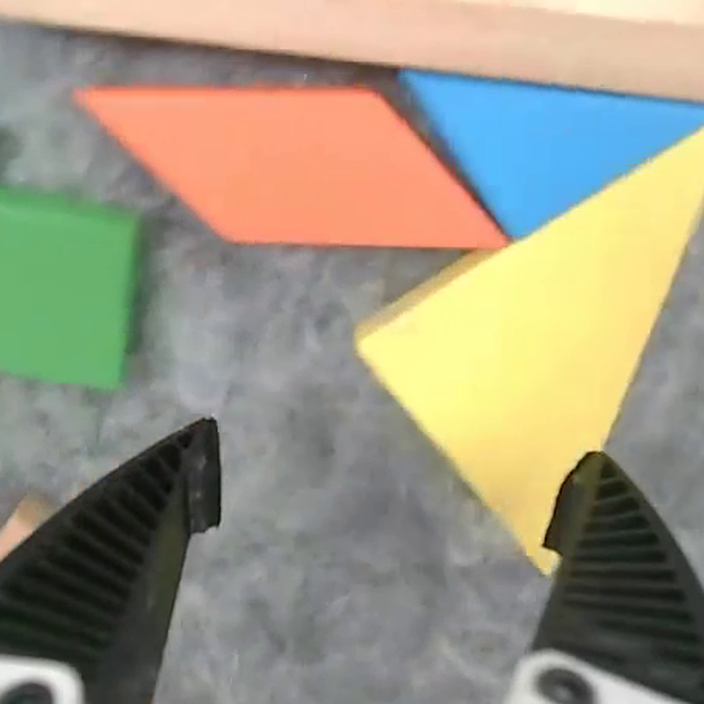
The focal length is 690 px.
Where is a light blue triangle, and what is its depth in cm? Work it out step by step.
Location: (548, 141)
Opposite edges: (546, 222), (561, 88)
Span in the image = sqrt((561 - 546)^2 + (222 - 88)^2) = 135 px
Actual span ≈ 2.1 cm
Depth = focal length * actual span / span in the image = 690 * 2.1 / 135 = 10.7 cm
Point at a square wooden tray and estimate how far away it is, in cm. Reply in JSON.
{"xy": [379, 27], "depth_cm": 10.9}
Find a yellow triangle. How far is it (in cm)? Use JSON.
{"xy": [548, 349], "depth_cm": 12.8}
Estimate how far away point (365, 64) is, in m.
0.117
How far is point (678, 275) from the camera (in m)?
0.130
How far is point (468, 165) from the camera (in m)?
0.116
